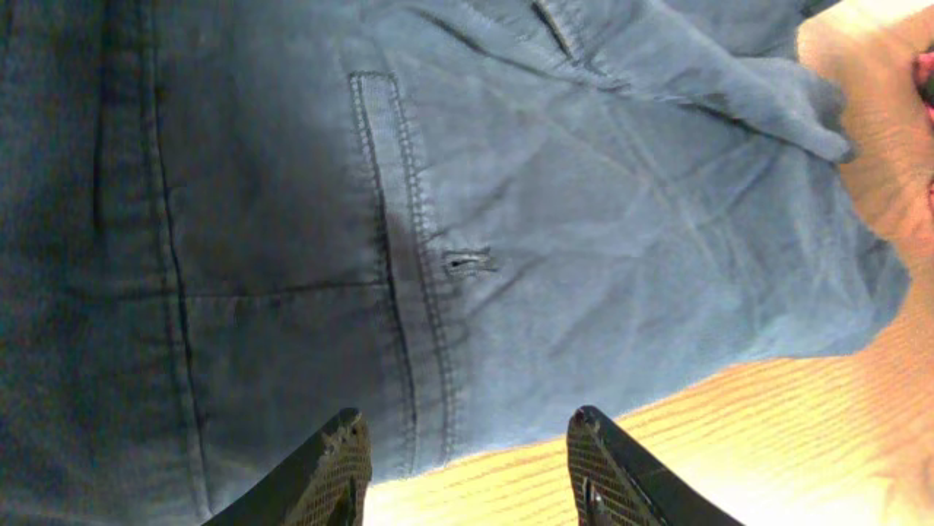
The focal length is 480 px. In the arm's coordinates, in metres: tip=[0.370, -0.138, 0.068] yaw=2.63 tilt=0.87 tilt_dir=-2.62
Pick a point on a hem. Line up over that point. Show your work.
Hem: pixel (423, 364)
Spot straight below the gripper: (390, 419)
Gap right in the picture: about 0.008 m
Gap up in the picture: about 0.015 m
Picture right, in the arm's axes = (cos(yaw), sin(yaw)) = (cos(2.63), sin(2.63)) = (-0.872, 0.490)
Picture up, in the arm's axes = (-sin(yaw), cos(yaw)) = (-0.490, -0.872)
Move = gap right * picture right + gap up * picture up = 0.008 * (-0.872, 0.490) + 0.015 * (-0.490, -0.872) = (-0.014, -0.009) m
Target = tip + move = (0.370, -0.138) + (-0.014, -0.009) = (0.356, -0.147) m
Distance to move = sqrt((-0.014)^2 + (-0.009)^2) = 0.017 m
Lined up already (within 0.02 m)? 0.017 < 0.02, so yes
